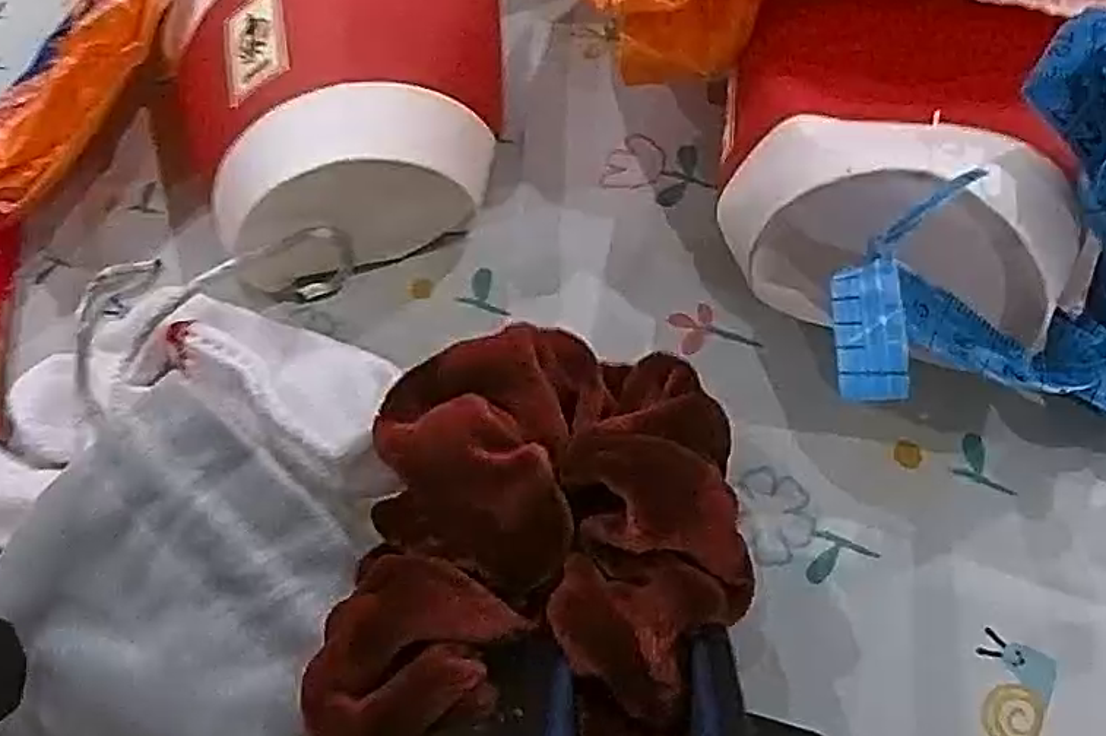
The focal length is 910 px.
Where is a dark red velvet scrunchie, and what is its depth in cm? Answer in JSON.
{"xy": [569, 501], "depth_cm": 12.4}
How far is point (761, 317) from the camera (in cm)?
16.3
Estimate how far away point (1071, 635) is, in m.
0.136
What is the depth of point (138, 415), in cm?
13.6
